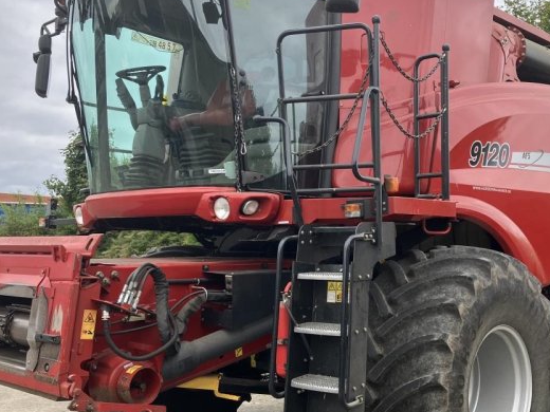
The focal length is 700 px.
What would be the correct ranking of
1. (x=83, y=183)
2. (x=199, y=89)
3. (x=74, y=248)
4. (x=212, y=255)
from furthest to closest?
(x=83, y=183), (x=212, y=255), (x=199, y=89), (x=74, y=248)

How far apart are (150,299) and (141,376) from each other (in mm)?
365

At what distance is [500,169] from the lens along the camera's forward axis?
4.41 metres

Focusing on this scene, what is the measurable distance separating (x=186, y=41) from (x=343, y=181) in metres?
1.18

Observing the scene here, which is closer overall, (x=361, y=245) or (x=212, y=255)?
(x=361, y=245)

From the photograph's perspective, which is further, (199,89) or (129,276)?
(199,89)

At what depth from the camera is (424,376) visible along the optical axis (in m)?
3.08

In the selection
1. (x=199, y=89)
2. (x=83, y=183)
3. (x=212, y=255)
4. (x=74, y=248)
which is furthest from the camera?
(x=83, y=183)

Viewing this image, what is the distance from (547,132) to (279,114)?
79.6 inches

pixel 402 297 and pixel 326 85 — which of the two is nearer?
pixel 402 297

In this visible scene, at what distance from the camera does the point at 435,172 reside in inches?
162

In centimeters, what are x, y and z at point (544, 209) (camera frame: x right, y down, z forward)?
(180, 2, 460)

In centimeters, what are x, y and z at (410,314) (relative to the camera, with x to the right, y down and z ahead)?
(63, 51, 324)

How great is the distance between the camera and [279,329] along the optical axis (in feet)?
10.7

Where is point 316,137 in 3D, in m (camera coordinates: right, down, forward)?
(0.25, -0.41, 4.23)

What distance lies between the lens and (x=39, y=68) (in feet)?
15.6

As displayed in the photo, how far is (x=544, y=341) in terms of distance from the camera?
384 cm

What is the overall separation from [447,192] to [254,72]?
1273 millimetres

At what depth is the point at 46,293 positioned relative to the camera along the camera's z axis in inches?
126

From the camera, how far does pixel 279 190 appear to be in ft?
12.9

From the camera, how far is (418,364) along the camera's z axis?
10.3 ft

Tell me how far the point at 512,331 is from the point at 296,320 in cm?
126

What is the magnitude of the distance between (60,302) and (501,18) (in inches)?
152
